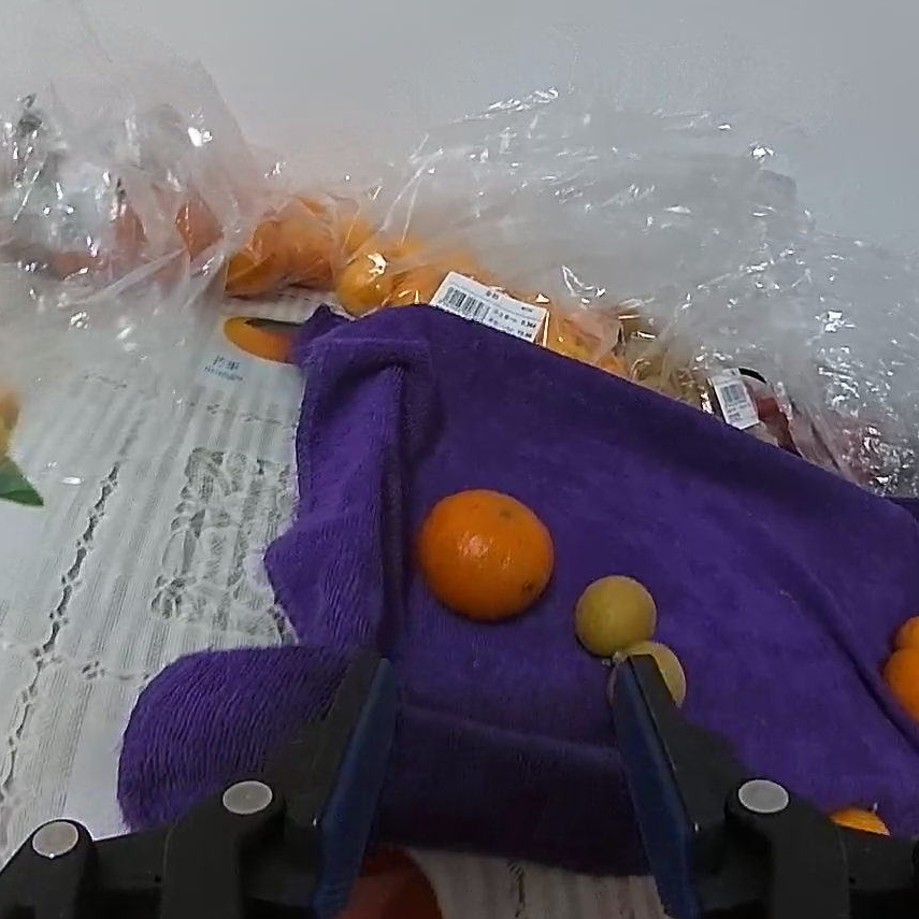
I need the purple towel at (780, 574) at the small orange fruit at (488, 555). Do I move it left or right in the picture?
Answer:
Left
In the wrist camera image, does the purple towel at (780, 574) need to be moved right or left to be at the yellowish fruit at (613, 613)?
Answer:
Left
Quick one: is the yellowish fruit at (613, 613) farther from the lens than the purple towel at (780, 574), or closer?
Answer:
Closer
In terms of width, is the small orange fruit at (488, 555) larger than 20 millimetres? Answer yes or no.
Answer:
Yes
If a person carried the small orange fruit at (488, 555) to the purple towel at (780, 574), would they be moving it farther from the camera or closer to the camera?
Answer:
Farther
